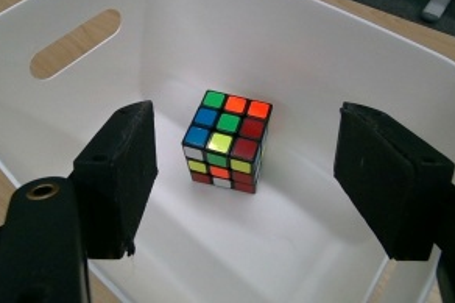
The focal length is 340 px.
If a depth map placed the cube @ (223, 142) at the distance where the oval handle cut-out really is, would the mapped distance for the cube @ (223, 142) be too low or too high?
Too high.
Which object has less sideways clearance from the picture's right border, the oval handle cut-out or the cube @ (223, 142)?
The cube.
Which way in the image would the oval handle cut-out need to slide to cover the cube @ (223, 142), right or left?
Right.
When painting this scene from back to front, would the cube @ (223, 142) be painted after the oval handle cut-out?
Yes.
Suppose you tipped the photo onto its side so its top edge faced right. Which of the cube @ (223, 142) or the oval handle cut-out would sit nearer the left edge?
The cube.
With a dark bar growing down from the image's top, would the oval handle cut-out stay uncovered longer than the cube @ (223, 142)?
No.
